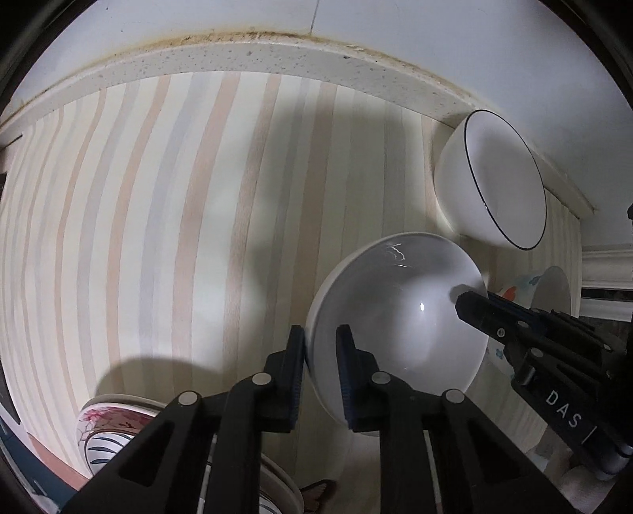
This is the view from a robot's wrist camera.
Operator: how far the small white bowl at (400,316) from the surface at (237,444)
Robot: 12.0 cm
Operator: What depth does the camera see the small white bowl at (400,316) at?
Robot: 14.3 cm
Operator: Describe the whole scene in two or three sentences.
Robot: A camera looks down on a surface with a striped covering in pale beige, pink and grey, next to a white wall. Several bowls or cups sit on it, including plain white ones and patterned ones at the lower left. Black gripper jaws reach in from the bottom, and another black mechanism marked "DAS" comes in from the right.
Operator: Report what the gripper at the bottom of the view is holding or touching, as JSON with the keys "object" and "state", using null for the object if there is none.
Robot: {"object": "white bowl", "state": "rim between the jaws, apparently being gripped or about to be"}
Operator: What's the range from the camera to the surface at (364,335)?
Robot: 14.1 cm
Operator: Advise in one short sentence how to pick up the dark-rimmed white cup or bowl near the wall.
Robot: Grip it gently by its rim or sides, since it is resting tilted and could roll or chip.
